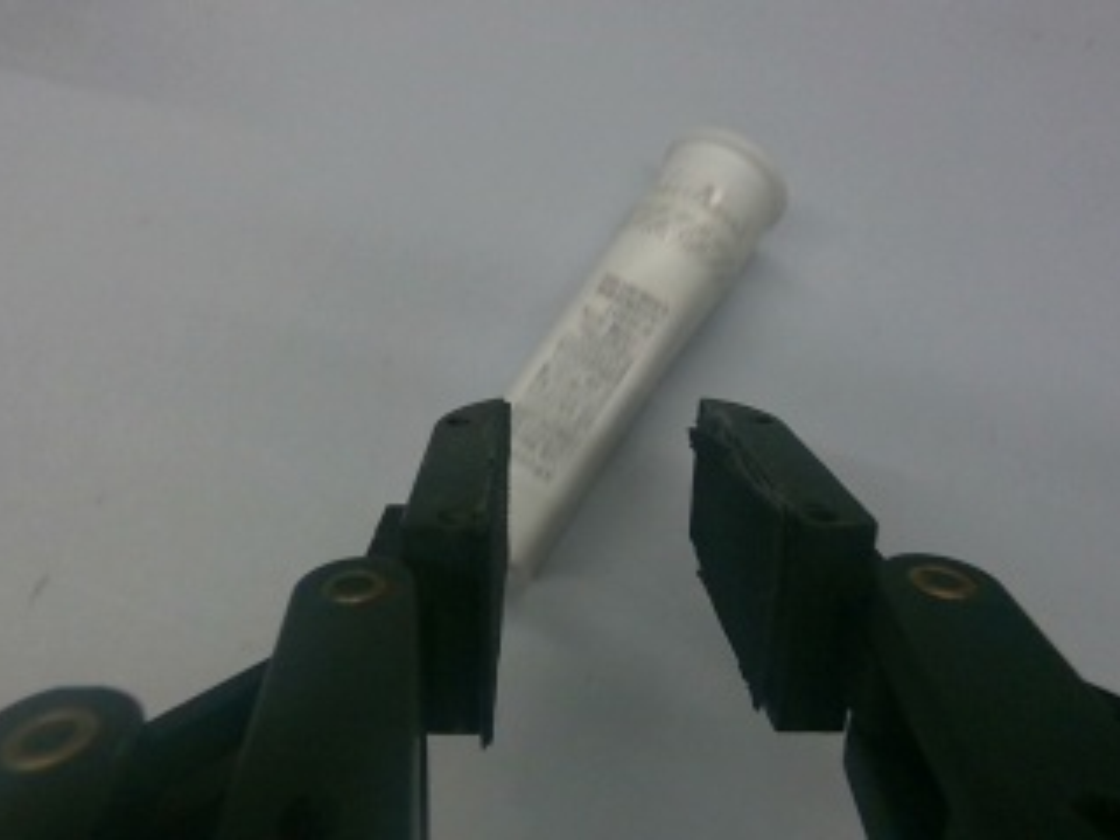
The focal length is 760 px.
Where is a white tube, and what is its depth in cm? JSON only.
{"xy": [631, 344], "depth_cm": 15.4}
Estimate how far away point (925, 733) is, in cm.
5.5
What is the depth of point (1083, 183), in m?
0.165
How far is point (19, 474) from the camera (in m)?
0.150
